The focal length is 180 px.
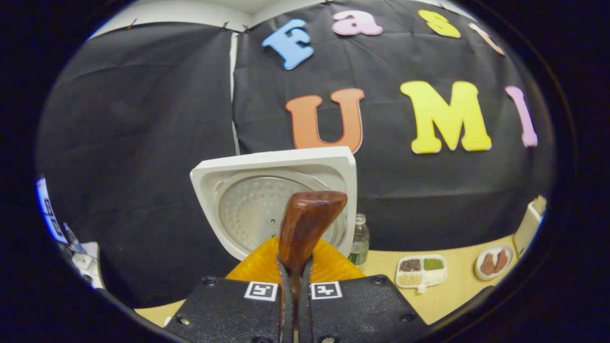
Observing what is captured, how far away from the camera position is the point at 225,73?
669 millimetres

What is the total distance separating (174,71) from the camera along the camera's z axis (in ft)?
1.892

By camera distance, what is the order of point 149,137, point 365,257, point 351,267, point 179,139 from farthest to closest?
point 179,139 → point 149,137 → point 365,257 → point 351,267

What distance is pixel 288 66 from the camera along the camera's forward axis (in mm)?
615

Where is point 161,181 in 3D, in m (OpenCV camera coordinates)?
(-0.609, 0.054, 0.559)

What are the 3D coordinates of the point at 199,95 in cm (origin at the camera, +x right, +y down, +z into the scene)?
(-55.7, -46.6, 72.4)

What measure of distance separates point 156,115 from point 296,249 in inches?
34.42

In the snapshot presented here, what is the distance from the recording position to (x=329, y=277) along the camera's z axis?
81 mm

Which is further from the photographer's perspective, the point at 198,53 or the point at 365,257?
the point at 198,53

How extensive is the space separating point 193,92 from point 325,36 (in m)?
0.733

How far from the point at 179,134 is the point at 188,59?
1.851 feet

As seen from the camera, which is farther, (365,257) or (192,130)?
(192,130)

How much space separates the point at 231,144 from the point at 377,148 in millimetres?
611

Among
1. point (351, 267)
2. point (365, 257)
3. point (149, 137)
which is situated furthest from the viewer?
point (149, 137)

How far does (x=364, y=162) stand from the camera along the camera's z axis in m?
0.617

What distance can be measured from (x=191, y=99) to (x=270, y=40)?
53.1cm

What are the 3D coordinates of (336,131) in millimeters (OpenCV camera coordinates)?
(121, -169, 629)

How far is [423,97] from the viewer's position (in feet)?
1.597

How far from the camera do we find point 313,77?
600 millimetres

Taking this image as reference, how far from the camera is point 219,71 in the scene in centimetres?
66.8

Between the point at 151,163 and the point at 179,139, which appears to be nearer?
the point at 151,163

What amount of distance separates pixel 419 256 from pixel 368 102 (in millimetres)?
640

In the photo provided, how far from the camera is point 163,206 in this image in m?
0.546
